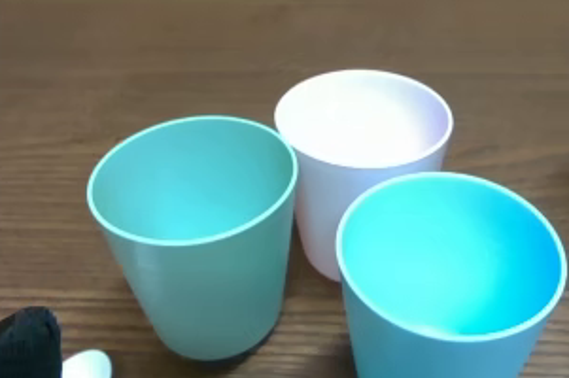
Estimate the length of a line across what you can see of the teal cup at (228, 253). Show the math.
Physical size: about 10.0 cm
Endpoints: (161, 123), (269, 331)
Apparent size = sqrt((269 - 161)^2 + (331 - 123)^2) = 234 px
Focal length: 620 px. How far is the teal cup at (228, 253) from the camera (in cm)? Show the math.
Depth = focal length * physical size / apparent size = 620 * 10.0 / 234 = 26.5 cm
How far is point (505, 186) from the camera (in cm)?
36.3
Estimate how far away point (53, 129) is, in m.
0.40
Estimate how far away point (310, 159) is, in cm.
25.0
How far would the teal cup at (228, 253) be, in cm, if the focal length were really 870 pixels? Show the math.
Depth = focal length * physical size / apparent size = 870 * 10.0 / 234 = 37.2 cm
